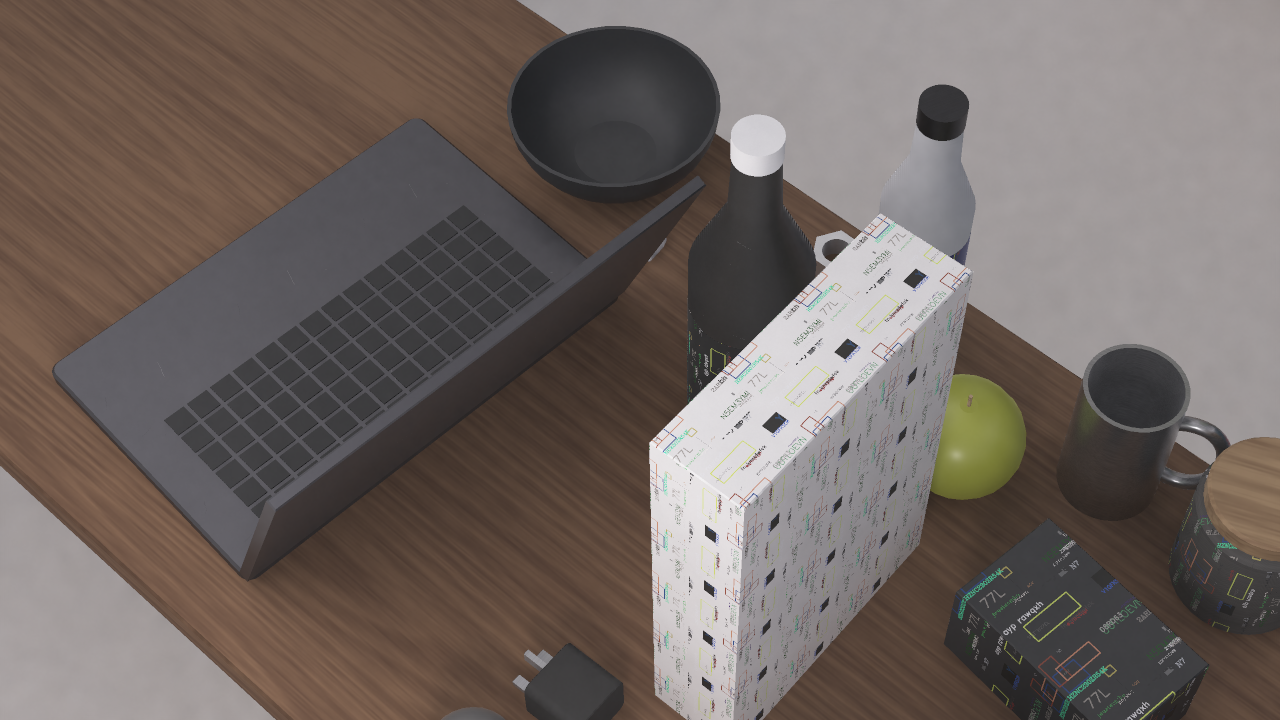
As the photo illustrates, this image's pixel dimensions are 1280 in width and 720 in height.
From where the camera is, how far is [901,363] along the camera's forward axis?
1057 mm

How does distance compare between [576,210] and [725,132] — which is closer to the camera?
[576,210]

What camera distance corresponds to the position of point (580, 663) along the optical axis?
122.7 centimetres

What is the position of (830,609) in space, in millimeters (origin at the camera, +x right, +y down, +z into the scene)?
(114, 150, 1222)

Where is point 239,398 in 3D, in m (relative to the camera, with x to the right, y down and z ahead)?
(-0.268, 0.026, 1.365)

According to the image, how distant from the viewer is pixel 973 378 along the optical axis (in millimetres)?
1299

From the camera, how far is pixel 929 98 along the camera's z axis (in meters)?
1.22

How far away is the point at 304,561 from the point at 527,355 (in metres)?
0.20

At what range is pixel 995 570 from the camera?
121.8 centimetres

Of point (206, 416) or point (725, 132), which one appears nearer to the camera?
point (206, 416)

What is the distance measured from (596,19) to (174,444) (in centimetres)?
143.1

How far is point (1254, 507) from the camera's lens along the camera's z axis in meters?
1.20

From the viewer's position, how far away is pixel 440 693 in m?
1.25

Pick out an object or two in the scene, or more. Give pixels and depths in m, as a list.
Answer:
- mug [1119,455]: 1.253 m
- bowl [613,113]: 1.513 m

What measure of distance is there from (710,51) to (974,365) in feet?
4.30

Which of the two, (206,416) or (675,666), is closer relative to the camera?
(675,666)

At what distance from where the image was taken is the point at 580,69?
150.6 cm

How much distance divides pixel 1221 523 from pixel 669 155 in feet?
1.63
